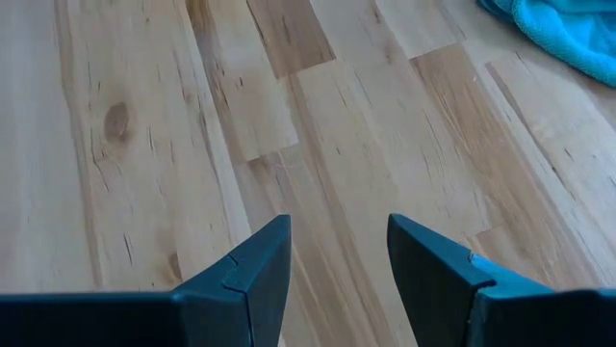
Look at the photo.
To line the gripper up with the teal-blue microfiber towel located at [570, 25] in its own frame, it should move 15.6 centimeters to the right and 7.5 centimeters up.
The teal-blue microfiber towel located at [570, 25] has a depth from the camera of 20.1 centimeters.
